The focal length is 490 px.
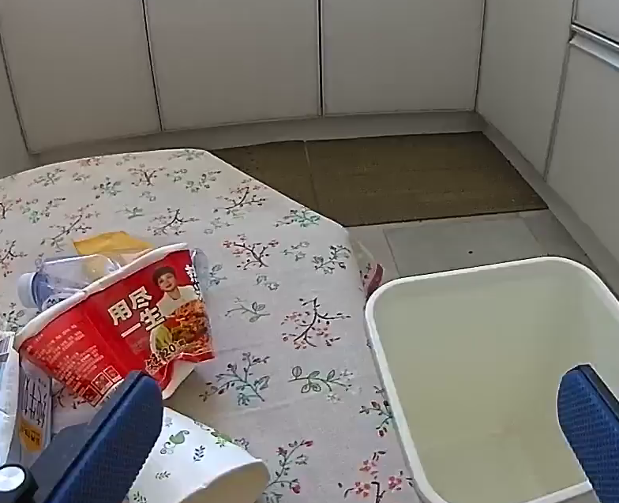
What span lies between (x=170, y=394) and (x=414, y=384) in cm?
26.6

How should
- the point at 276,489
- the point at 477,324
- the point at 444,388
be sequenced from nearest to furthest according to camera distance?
the point at 276,489
the point at 477,324
the point at 444,388

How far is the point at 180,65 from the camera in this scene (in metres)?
1.07

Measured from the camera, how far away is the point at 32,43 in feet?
3.22

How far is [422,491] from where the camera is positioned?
10.29 inches

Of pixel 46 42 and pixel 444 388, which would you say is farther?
pixel 46 42

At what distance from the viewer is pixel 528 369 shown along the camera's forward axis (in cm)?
48.4

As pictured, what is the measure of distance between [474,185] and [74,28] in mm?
1015

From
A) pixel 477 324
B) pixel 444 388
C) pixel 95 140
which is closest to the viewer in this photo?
pixel 477 324

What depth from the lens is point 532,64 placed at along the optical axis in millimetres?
862

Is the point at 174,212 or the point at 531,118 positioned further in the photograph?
the point at 531,118

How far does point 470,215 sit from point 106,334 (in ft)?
2.66

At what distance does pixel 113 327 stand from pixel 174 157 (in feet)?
1.18

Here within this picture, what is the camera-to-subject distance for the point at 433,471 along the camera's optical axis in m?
0.50

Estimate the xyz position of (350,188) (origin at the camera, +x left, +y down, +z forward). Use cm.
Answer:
(-8.8, -13.9, 106.3)

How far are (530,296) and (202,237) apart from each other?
33.2 centimetres

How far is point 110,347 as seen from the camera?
0.31 meters

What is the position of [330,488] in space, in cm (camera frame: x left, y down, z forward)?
(-1.0, 14.5, 27.3)

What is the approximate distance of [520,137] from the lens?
975 mm

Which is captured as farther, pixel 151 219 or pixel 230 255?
pixel 151 219

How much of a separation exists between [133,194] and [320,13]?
27.92 inches

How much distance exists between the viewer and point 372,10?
1.03 m

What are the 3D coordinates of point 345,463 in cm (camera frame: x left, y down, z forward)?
(-2.0, 13.3, 28.6)
